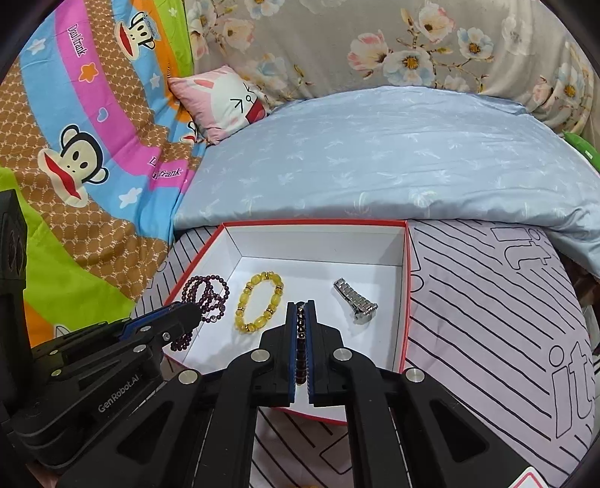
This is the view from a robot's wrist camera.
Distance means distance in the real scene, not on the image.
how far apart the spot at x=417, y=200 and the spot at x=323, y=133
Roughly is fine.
0.36 meters.
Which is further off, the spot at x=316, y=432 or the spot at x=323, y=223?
The spot at x=323, y=223.
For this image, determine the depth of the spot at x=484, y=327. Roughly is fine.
0.17 meters.
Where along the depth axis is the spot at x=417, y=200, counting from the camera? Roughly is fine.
0.28 meters.
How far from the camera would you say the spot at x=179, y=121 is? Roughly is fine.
0.66 meters.
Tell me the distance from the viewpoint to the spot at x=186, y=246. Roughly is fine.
0.39 meters.
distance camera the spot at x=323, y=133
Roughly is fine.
0.53 meters.
